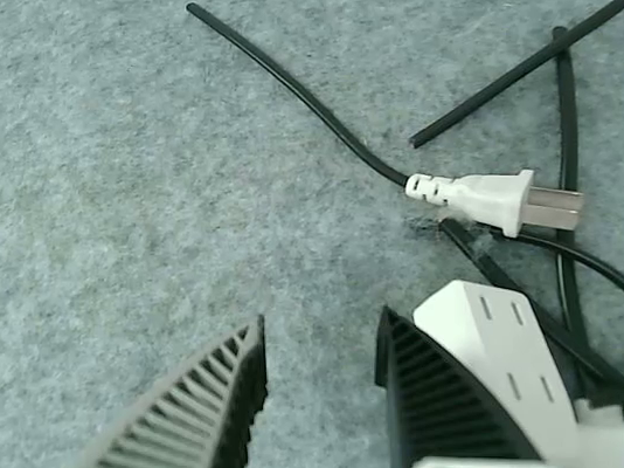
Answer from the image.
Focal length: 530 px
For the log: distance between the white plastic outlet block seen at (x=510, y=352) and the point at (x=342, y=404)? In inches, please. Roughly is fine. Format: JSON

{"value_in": 2}

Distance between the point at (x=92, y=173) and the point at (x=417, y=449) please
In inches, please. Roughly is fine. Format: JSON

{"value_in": 7}

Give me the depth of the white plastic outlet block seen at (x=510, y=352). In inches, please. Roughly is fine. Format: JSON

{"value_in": 5}

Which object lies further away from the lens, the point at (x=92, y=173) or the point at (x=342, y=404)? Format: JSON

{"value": "point at (x=92, y=173)"}

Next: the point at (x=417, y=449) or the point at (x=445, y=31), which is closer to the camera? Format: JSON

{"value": "point at (x=417, y=449)"}

